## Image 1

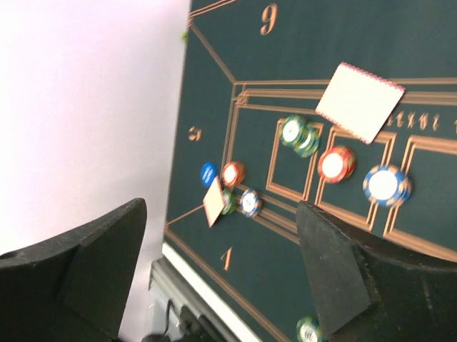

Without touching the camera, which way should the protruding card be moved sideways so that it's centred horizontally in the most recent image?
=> Left
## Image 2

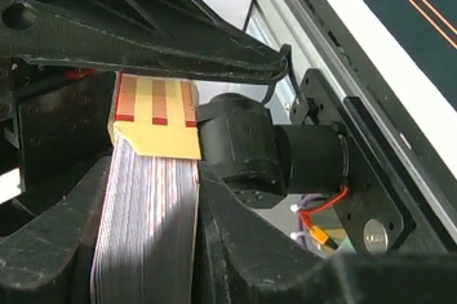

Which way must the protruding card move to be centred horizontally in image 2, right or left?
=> Right
